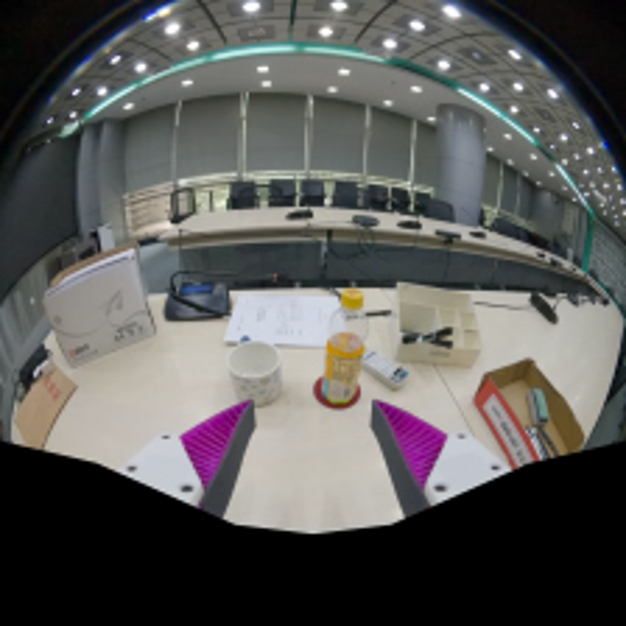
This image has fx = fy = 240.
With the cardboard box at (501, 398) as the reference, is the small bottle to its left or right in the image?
left
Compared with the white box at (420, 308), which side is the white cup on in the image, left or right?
left
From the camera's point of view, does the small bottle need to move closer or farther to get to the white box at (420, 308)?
farther
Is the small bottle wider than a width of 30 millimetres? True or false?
true
